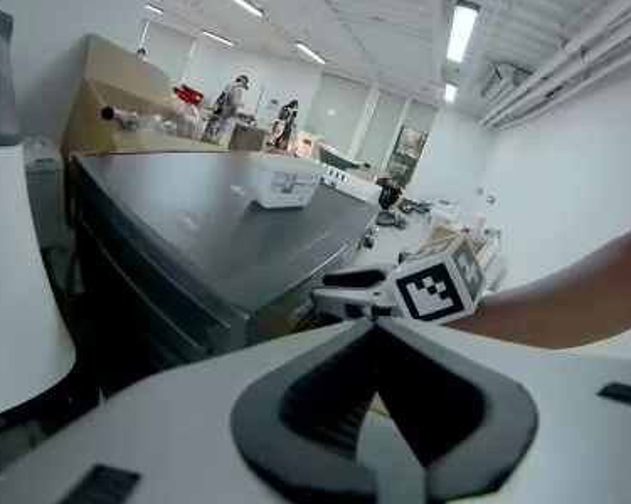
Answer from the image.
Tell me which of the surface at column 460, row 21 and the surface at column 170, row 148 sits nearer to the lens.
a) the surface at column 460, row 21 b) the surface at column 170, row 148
b

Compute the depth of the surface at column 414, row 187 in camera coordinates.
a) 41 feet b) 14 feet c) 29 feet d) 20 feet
b

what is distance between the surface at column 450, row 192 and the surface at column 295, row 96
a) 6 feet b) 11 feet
b

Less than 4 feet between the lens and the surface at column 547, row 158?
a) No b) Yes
a

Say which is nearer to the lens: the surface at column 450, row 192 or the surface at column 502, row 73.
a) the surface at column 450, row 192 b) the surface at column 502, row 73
b

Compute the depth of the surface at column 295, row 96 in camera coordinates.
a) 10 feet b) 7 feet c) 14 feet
c

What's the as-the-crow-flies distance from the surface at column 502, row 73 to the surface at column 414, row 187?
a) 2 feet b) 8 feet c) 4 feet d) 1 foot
b

